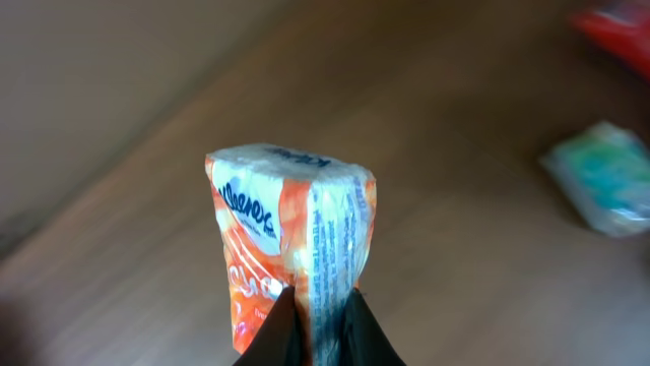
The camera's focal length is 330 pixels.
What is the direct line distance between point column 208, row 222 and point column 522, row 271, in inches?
11.0in
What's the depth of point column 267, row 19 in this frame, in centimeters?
36.0cm
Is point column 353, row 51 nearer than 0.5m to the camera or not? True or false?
true
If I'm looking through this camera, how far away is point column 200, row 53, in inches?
13.0in
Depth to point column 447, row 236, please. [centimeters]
28.5cm
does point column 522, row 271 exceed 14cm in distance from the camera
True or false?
true
